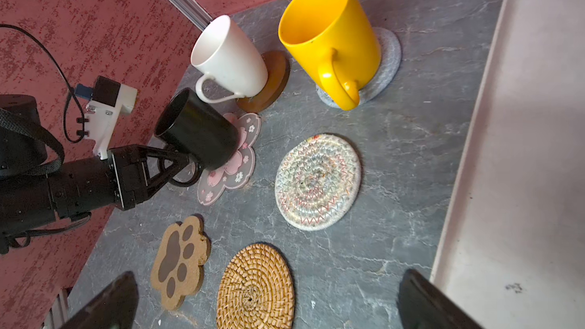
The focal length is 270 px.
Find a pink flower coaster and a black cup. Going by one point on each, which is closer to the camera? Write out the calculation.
Pink flower coaster: pixel (238, 159), depth ≈ 40.7 cm
Black cup: pixel (196, 135), depth ≈ 36.5 cm
Comparison: 36.5 < 40.7
Closer to the camera: black cup
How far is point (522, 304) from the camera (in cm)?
16.6
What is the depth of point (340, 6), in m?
0.28
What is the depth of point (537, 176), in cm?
18.6
